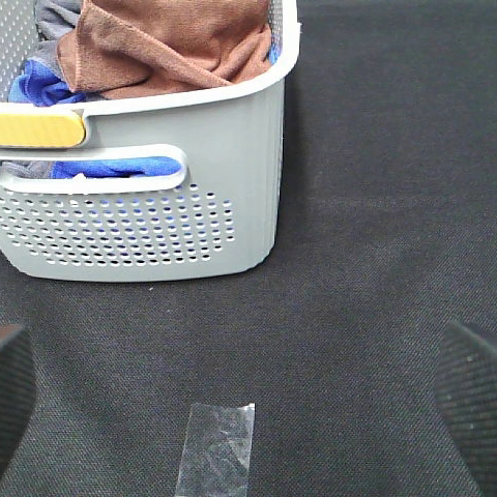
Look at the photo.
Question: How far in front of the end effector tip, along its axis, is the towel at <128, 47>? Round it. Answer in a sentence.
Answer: Along where the gripper points, the separation between its tips and the towel at <128, 47> is 36 centimeters.

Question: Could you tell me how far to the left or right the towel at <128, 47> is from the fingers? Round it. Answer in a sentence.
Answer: The off-center distance of the towel at <128, 47> from the gripper centerline is 9 centimeters left.

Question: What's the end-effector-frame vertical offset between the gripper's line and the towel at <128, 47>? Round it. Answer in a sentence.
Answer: The vertical component of the towel at <128, 47>'s offset from the gripper axis, in the wrist image, is 6 centimeters up.

